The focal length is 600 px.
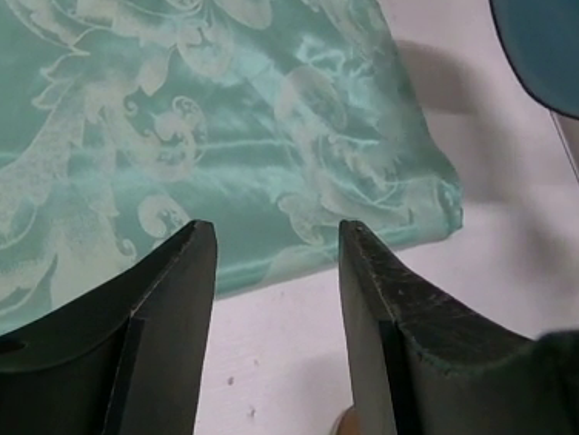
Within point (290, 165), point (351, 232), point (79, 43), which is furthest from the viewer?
point (290, 165)

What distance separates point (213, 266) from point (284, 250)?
0.322 metres

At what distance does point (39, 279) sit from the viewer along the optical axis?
0.368 metres

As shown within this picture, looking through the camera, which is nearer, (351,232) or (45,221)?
(351,232)

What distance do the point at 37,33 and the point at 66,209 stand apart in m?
0.132

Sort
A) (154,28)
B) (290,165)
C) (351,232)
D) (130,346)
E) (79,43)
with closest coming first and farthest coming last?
(130,346)
(351,232)
(79,43)
(154,28)
(290,165)

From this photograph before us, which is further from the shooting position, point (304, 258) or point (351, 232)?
point (304, 258)

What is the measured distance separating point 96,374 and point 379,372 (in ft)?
0.118

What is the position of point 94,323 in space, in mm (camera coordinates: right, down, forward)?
(-27, 14, 85)

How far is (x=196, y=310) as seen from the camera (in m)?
0.125

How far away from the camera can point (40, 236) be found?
0.379 m

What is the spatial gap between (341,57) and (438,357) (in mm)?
555

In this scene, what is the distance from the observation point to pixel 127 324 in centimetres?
8.4

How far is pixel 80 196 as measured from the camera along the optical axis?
402 millimetres

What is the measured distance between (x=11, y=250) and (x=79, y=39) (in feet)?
0.549

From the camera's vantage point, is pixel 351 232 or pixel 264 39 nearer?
pixel 351 232

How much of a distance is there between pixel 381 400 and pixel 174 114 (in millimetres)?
410

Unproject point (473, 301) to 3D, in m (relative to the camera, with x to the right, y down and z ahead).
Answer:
(0.179, 0.081, 0.594)

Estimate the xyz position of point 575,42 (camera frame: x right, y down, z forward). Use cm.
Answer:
(27.9, -17.0, 57.0)

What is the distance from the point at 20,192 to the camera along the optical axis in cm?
38.1

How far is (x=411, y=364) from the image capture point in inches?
2.61

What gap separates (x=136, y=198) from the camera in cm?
42.5

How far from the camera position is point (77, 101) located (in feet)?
1.382
